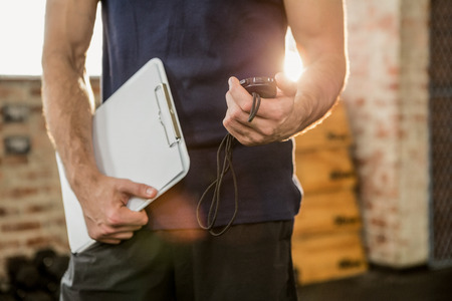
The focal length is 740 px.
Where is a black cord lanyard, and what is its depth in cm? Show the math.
Position in the image: (228, 162)
Edge pixels: (206, 228), (262, 77)
Size in the image = sqrt((262 - 206)**2 + (228 - 77)**2) = 161 px
Real size ~ 29.6 cm
Distance = focal length * real size / size in the image = 740 * 29.6 / 161 = 136.0 cm
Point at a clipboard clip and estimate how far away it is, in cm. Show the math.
Position in the image: (167, 114)
Edge pixels: (160, 83), (175, 143)
Size in the image = sqrt((175 - 160)**2 + (143 - 83)**2) = 62 px
Real size ~ 11.5 cm
Distance = focal length * real size / size in the image = 740 * 11.5 / 62 = 137.3 cm
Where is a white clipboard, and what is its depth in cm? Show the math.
Position in the image: (133, 144)
Edge pixels: (74, 251), (163, 66)
Size in the image = sqrt((163 - 74)**2 + (251 - 66)**2) = 205 px
Real size ~ 39.3 cm
Distance = focal length * real size / size in the image = 740 * 39.3 / 205 = 141.9 cm
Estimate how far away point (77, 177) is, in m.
1.42
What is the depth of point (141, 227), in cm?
142.0
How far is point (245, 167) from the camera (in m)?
1.41
